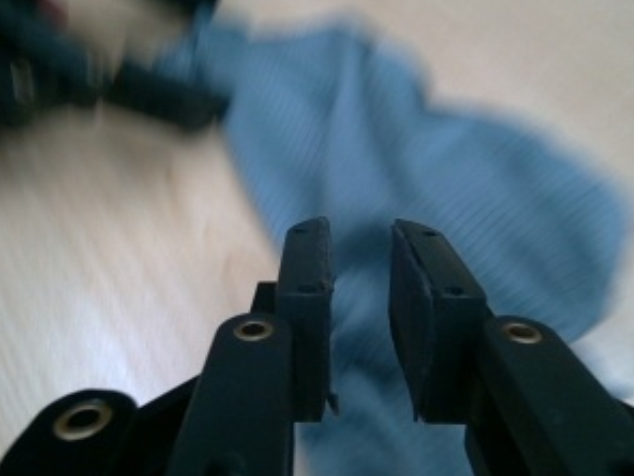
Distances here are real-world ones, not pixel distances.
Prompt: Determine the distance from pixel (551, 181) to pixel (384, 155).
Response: ~5.9 cm

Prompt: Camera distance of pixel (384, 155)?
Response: ~16.4 cm

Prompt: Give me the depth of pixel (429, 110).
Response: ~18.2 cm

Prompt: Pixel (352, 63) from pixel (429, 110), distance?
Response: ~3.5 cm

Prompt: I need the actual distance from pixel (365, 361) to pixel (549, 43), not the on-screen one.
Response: ~15.8 cm

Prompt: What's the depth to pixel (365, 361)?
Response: ~13.4 cm

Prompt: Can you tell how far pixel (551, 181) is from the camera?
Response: ~16.2 cm

